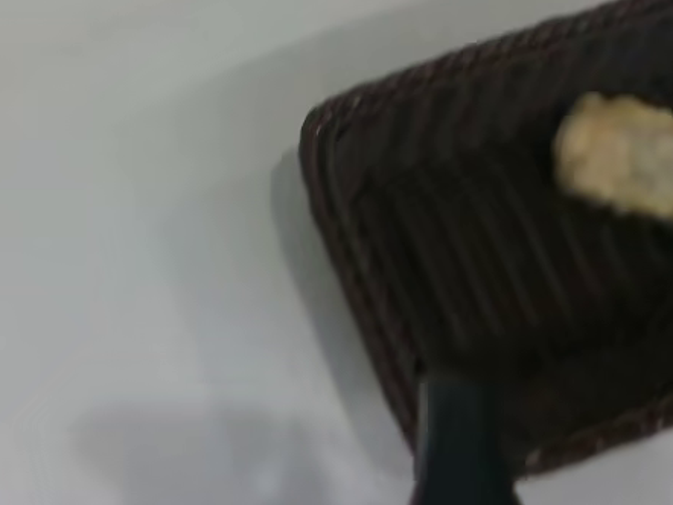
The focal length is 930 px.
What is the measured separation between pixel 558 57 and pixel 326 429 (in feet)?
0.76

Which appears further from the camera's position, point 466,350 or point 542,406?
point 466,350

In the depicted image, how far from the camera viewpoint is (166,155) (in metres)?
0.53

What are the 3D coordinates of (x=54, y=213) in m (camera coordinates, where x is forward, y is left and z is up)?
(0.517, 0.158, 0.022)

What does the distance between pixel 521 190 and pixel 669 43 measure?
10.9 cm

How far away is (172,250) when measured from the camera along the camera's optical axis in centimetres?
52.2

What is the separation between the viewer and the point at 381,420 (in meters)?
0.52

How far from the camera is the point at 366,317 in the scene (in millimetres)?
429

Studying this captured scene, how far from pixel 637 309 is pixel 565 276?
43 mm

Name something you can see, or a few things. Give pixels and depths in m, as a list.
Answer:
- basket [404,228]: 0.528 m
- bread [670,168]: 0.510 m

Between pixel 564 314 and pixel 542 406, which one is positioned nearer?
pixel 542 406

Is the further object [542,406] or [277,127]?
[277,127]

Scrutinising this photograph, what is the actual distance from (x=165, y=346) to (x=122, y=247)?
0.06 meters

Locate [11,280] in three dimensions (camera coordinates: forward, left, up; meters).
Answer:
(0.508, 0.179, -0.016)

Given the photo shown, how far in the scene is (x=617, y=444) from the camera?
1.412 ft

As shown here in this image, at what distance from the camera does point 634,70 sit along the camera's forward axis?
0.53 meters

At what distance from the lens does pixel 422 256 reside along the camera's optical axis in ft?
1.73

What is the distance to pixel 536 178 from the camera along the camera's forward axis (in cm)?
54.1
